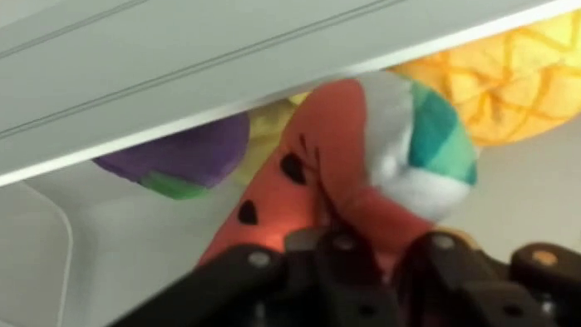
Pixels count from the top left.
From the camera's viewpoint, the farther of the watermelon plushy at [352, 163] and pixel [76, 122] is pixel [76, 122].
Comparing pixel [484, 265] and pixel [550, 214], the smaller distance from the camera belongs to pixel [484, 265].
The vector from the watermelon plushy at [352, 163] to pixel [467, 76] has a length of 79 mm.
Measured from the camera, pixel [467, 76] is 203 mm away.
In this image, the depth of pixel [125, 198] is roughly 405 mm.
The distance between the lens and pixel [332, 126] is 152 mm.
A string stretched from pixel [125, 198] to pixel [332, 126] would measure 283 mm.
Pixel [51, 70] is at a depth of 255 mm.
